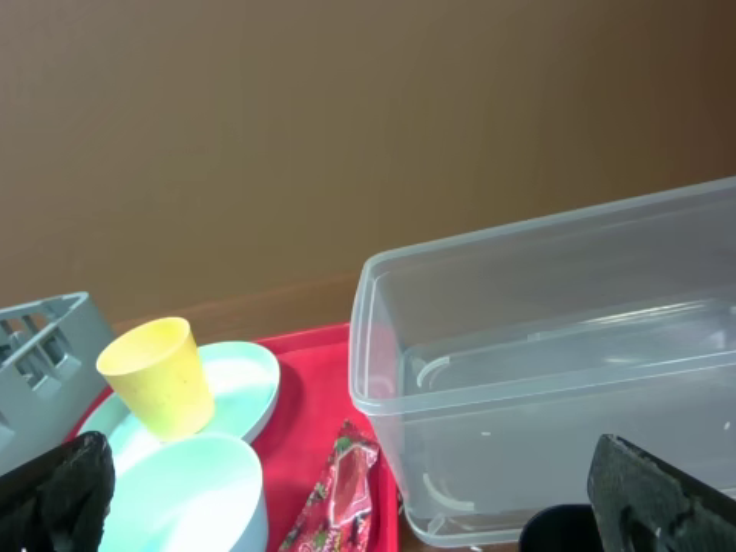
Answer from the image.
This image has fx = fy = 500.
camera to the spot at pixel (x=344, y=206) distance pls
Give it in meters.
In camera coordinates, the spot at pixel (x=344, y=206) has a depth of 0.602 meters.
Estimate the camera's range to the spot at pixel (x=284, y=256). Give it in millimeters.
In camera coordinates, the spot at pixel (x=284, y=256) has a depth of 634 millimeters.
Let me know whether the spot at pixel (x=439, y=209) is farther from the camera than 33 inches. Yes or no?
no
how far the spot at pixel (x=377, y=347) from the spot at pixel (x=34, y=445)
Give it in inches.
A string stretched from the spot at pixel (x=377, y=347) to the spot at pixel (x=34, y=445) would measure 12.2 inches.
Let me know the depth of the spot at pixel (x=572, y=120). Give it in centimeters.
The depth of the spot at pixel (x=572, y=120) is 55.1 centimeters.
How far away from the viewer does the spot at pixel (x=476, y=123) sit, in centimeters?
The spot at pixel (x=476, y=123) has a depth from the camera of 55.6 centimeters.
